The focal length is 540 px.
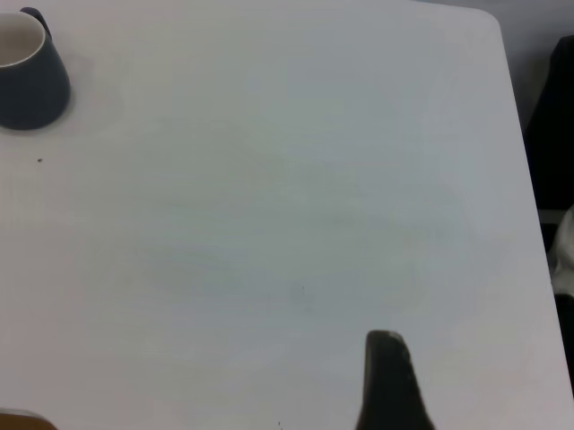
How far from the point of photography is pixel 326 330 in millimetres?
489

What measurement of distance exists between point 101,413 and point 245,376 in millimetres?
117

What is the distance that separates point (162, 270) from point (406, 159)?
28.3 cm

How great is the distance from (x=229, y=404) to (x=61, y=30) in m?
0.475

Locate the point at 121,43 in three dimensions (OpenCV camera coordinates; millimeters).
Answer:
(-188, -207, 644)

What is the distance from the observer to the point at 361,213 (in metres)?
0.552

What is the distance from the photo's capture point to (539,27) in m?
0.762

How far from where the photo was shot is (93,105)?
59.5 centimetres

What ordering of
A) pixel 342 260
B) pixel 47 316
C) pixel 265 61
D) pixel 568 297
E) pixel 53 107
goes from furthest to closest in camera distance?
pixel 568 297 → pixel 265 61 → pixel 53 107 → pixel 342 260 → pixel 47 316

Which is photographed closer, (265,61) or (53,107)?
(53,107)

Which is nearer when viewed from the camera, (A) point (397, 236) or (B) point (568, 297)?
(A) point (397, 236)

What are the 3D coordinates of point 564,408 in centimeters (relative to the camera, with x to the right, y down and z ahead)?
(24.1, 16.2, 47.0)

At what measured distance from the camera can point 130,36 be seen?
650mm

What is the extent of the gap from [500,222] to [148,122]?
0.382 m

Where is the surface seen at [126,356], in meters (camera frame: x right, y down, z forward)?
(-0.132, 0.116, 0.465)

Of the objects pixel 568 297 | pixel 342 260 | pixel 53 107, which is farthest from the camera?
pixel 568 297

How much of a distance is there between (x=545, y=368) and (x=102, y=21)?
60.5 centimetres

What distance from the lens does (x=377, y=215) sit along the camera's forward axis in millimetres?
553

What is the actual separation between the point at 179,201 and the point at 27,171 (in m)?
0.154

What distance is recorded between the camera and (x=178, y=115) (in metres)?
0.598

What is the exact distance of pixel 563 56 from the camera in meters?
0.720

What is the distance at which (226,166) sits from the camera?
56.9cm
